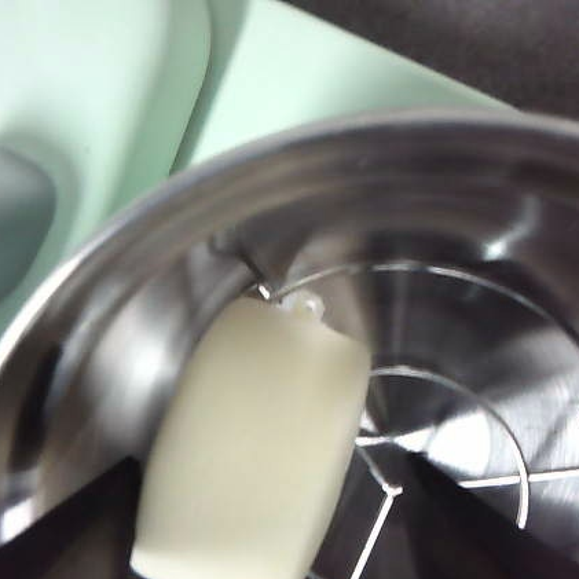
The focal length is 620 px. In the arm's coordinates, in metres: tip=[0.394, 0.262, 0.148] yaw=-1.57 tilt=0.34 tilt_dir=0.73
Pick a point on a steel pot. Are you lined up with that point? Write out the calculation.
Steel pot: pixel (477, 138)
Going straight down, the gripper lands at: (273, 477)
Offset right in the image ≈ 0.033 m
Offset up in the image ≈ 0.060 m
Image right, in the arm's axes = (cos(yaw), sin(yaw)) = (cos(-1.57), sin(-1.57)) = (0.001, -1.000)
Image up, in the arm's axes = (-sin(yaw), cos(yaw)) = (1.000, 0.001)
Move = offset right × image right + offset up × image up = 0.033 × (0.001, -1.000) + 0.060 × (1.000, 0.001) = (0.060, -0.033) m
New position = tip + move = (0.394, 0.262) + (0.060, -0.033) = (0.454, 0.229) m
Distance to move = √(0.060² + (-0.033)²) = 0.068 m
Lined up (within 0.02 m)? 0.068 ≥ 0.02, so no
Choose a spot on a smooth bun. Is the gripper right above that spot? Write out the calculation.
Smooth bun: pixel (257, 398)
Going straight down, the gripper lands at: (273, 477)
Offset right in the image ≈ 0.001 m
Offset up in the image ≈ 0.020 m
Image right, in the arm's axes = (cos(yaw), sin(yaw)) = (cos(-1.57), sin(-1.57)) = (0.001, -1.000)
Image up, in the arm's axes = (-sin(yaw), cos(yaw)) = (1.000, 0.001)
Move = offset right × image right + offset up × image up = 0.001 × (0.001, -1.000) + 0.020 × (1.000, 0.001) = (0.020, -0.001) m
New position = tip + move = (0.394, 0.262) + (0.020, -0.001) = (0.414, 0.261) m
Distance to move = √(0.020² + (-0.001)²) = 0.02002 m
Lined up (within 0.02 m)? 0.02002 ≥ 0.02, so no
